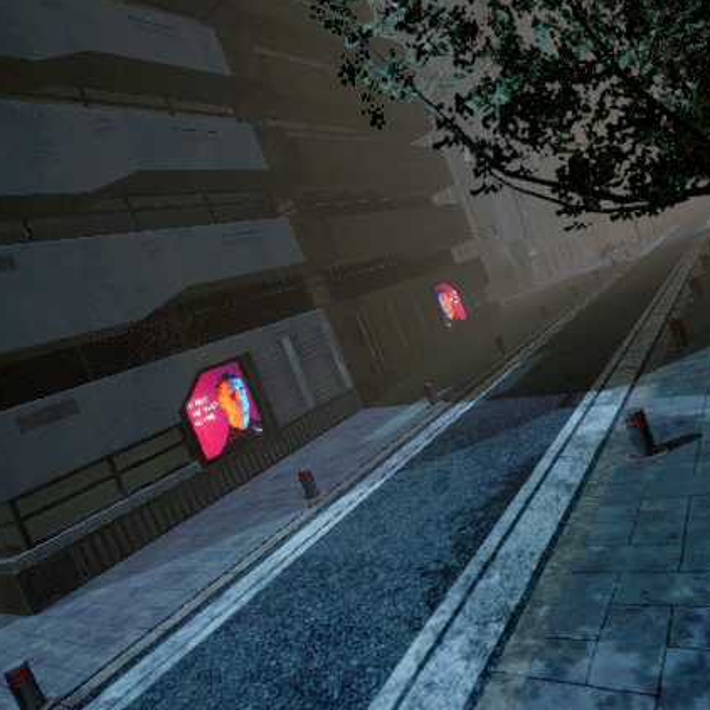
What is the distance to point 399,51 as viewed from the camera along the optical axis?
27.8 metres

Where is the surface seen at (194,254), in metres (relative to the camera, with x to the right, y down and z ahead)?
(-4.12, -2.52, 13.74)

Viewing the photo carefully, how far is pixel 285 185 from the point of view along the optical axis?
65.2ft

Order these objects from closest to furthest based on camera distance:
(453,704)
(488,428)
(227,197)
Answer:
(453,704)
(488,428)
(227,197)

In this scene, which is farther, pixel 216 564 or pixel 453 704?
pixel 216 564

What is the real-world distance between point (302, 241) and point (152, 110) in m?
5.64

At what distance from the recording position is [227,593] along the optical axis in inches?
278

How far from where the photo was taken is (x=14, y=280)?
1026 cm

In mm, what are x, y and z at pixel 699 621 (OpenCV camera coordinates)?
(2267, 1768, 3546)

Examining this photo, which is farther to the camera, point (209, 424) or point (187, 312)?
point (187, 312)

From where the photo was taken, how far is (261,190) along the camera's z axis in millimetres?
18253

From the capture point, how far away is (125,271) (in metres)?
12.1

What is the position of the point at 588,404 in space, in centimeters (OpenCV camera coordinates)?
(391, 86, 914)

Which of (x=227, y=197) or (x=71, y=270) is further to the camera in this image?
(x=227, y=197)

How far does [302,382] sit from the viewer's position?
15.4 m

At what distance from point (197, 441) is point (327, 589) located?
706 cm

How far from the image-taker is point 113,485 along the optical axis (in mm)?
10974

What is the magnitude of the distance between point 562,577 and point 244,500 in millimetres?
8008

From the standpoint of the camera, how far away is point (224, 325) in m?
15.6

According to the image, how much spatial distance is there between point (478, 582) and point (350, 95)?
22.1 meters

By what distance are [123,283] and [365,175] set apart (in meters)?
12.9

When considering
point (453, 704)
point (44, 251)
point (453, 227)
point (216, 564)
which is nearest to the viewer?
point (453, 704)

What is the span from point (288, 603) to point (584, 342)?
11.3 m
